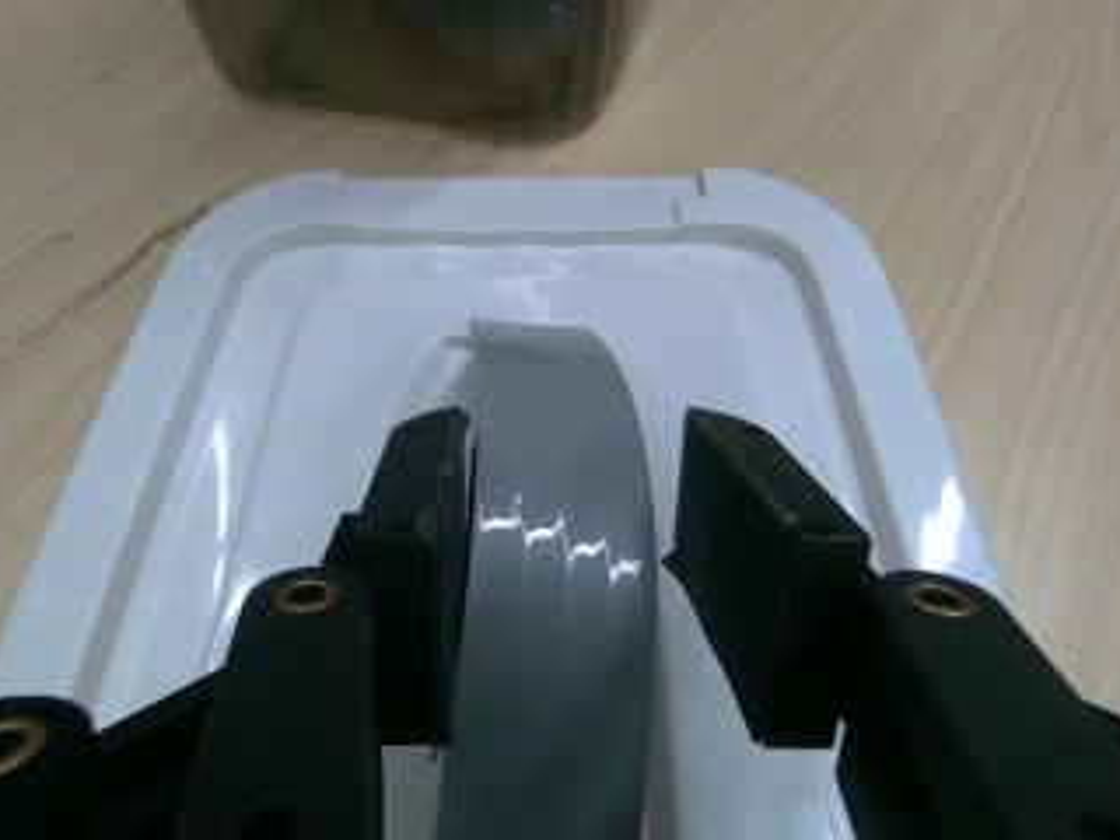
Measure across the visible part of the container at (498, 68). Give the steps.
True size ≈ 11.8 cm
Edges: (218, 68), (617, 68)
Apparent size = 617 - 218 = 399 px
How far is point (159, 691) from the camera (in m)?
0.138
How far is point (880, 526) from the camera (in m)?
0.141
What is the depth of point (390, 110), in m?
0.223
